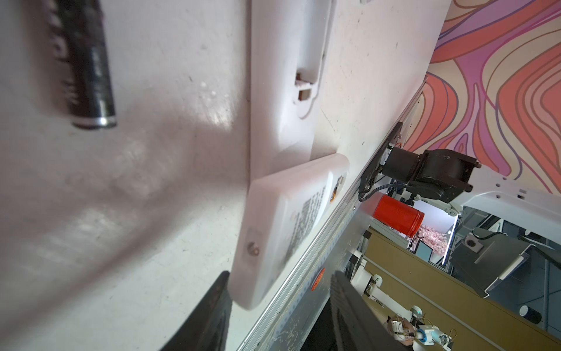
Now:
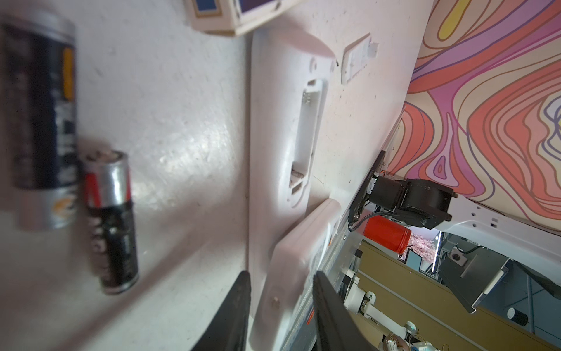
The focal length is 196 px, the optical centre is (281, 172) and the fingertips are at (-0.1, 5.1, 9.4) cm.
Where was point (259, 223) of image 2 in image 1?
[262, 123]
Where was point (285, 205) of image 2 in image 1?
[291, 108]
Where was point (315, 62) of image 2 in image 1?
out of view
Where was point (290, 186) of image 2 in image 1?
[296, 85]
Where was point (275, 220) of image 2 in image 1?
[278, 123]
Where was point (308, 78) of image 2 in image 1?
out of view
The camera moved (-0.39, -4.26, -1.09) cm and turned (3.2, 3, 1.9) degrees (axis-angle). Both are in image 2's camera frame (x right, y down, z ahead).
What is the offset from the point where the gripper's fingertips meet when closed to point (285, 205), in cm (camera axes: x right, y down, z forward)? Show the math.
In image 1: (291, 108)
Lens distortion: small
Without the rotation = (291, 108) rotated by (-3.2, -3, -1.9) degrees = (279, 120)
Parallax in y = 120 - 205 = -85 px
Pixels from centre = 120 - 172 = -52 px
Depth = (focal length * move down - pixels from centre * move ahead) / parallax = (196 * (-4.26) - (-52) * (-1.09)) / (-85) = (-834.96 - 56.68) / (-85) = -891.64 / (-85) = 10.5 cm
Right of the camera ~ 0.2 cm
Down from the camera ~ 1.6 cm
Offset = (right, down, depth) - fingertips = (0.2, 1.6, 10.5) - (-0.1, 5.1, 9.4) = (0.3, -3.5, 1.1) cm
Would the fingertips close on that exact spot? no
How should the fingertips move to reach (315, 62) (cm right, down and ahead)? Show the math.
In image 1: out of view, so can't triangulate
Estimated depth ~ 8.0 cm
Right of the camera ~ 1.4 cm
Down from the camera ~ -4.2 cm
Offset = (right, down, depth) - fingertips = (1.4, -4.2, 8.0) - (-0.1, 5.1, 9.4) = (1.5, -9.3, -1.4) cm
Would the fingertips close on that exact spot? no
